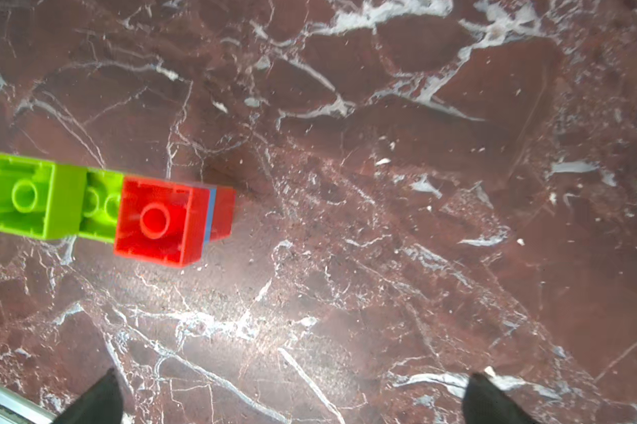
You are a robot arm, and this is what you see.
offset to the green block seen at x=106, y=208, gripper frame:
Left by 3.5 in; up by 0.4 in; forward by 3.2 in
